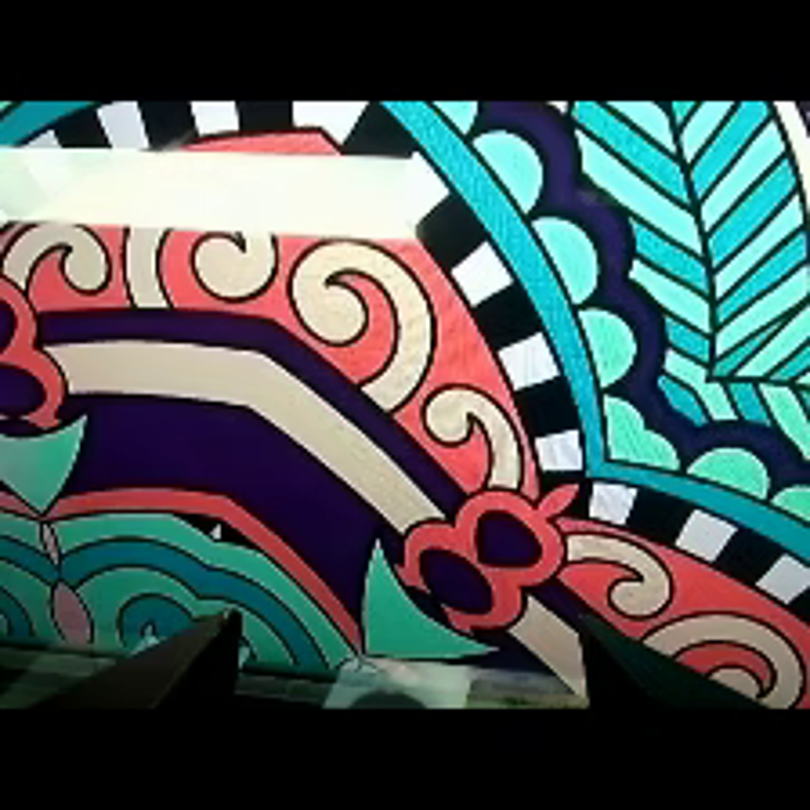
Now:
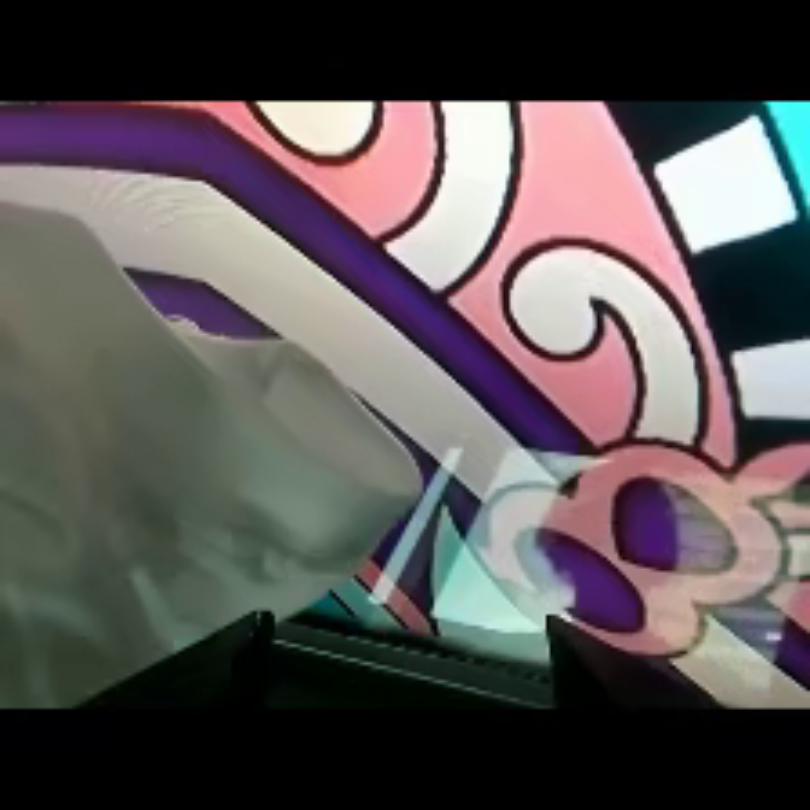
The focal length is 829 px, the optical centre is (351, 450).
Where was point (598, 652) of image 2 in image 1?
on the gripper
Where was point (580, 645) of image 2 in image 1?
on the gripper
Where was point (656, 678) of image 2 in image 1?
on the gripper
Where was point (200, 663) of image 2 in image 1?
on the gripper
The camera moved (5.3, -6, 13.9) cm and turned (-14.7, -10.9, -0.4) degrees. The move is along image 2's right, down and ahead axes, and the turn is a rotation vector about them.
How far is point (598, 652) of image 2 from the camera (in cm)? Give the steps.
Same point in image 1: it moves with the camera, so can't triangulate
Depth ≈ 16.6 cm
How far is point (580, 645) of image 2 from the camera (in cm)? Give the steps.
Same point in image 1: it moves with the camera, so can't triangulate
Depth ≈ 17.0 cm
